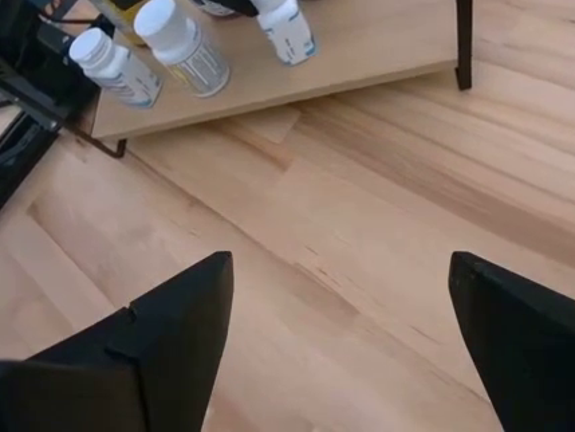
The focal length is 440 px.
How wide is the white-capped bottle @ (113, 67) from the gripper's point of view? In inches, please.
1.9
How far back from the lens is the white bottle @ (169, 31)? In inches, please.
14.8
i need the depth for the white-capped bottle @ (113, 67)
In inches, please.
16.8
